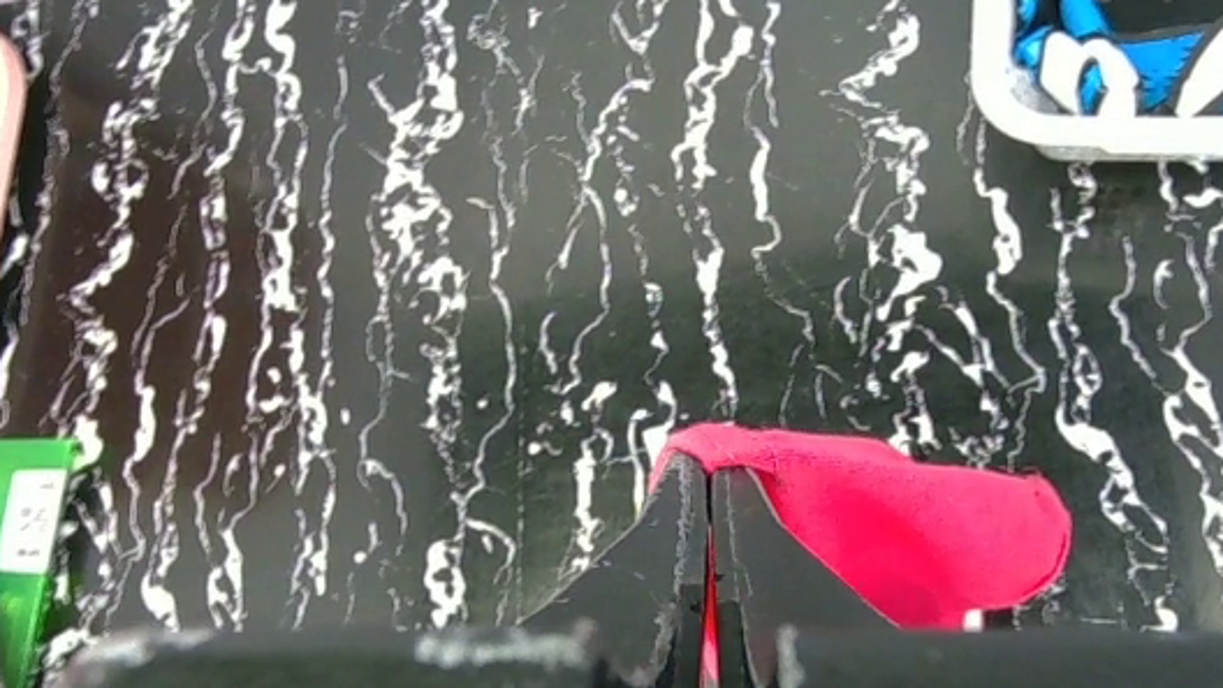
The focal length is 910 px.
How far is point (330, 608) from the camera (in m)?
0.577
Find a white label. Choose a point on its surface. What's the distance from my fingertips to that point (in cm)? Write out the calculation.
Where the fingertips would meet: at (709, 473), depth ~ 14.9 cm
White label: at (33, 496), depth ~ 64.3 cm
Ahead = object depth - fingertip depth = 64.3 - 14.9 = 49.4 cm
Right of the fingertips ~ -49.1 cm
Down from the fingertips ~ 8.2 cm
Straight-line distance = sqrt(ahead**2 + right**2 + down**2) = sqrt(49.4**2 + (-49.1)**2 + 8.2**2) = 70.1 cm
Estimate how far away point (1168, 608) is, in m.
0.459
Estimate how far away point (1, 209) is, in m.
0.721
